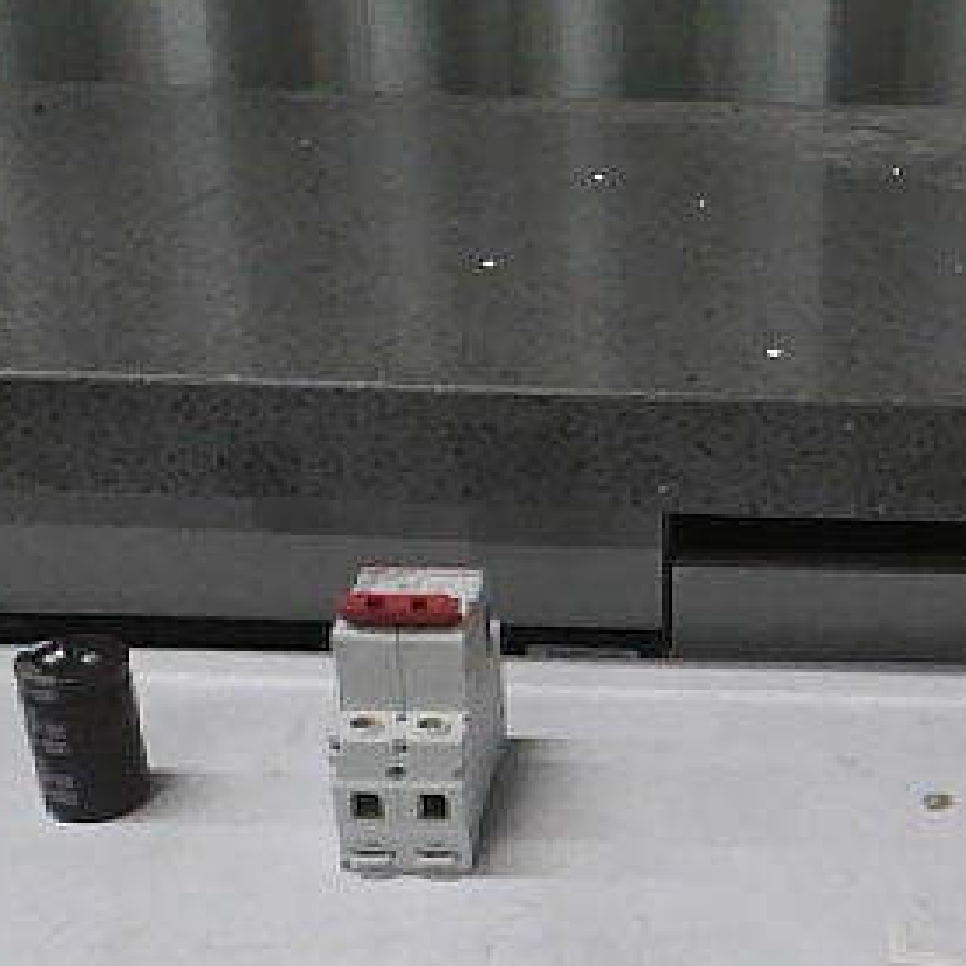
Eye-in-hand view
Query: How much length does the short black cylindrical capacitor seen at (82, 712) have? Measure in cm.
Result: 5.3 cm.
